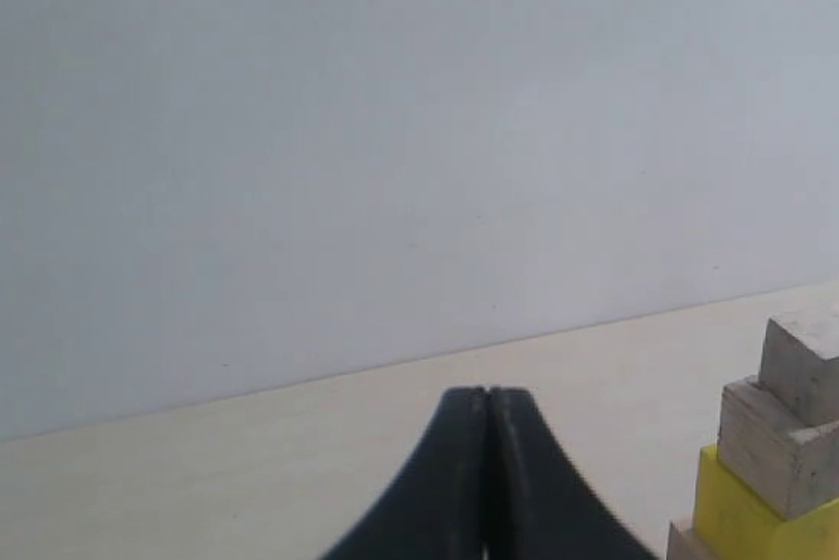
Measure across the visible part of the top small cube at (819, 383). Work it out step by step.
Physical size ≈ 6.0 cm
Edges: (811, 425), (834, 308)
Size in pixels = √((834 − 811)² + (425 − 308)²) = 119 px
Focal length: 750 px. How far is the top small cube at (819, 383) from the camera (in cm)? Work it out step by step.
Distance = focal length × physical size ÷ size in pixels = 750 × 6.0 ÷ 119 = 37.8 cm
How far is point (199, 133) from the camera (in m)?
0.591
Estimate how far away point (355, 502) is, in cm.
57.8
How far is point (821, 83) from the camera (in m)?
0.737
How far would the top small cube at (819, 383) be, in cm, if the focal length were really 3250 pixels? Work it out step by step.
Distance = focal length × physical size ÷ size in pixels = 3250 × 6.0 ÷ 119 = 163.9 cm
